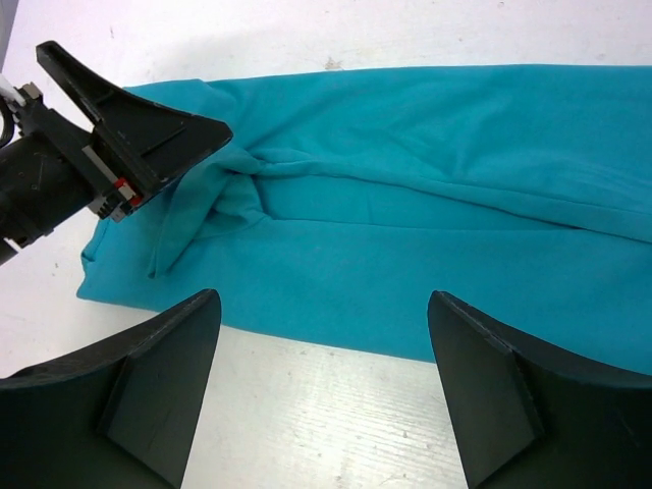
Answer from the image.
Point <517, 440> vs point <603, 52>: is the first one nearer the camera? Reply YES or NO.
YES

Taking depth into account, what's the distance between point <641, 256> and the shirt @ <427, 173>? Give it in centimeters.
14.6 centimeters

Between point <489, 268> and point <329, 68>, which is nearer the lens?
Point <489, 268>

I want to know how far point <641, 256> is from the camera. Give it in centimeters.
24.9 centimeters

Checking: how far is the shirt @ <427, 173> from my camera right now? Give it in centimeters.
30.3 centimeters

